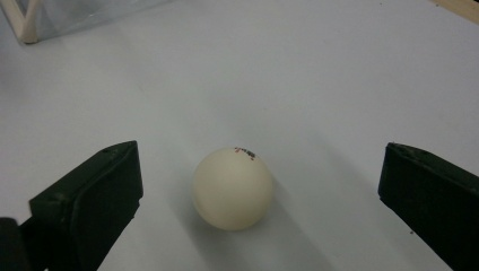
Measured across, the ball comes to 0.037 m.
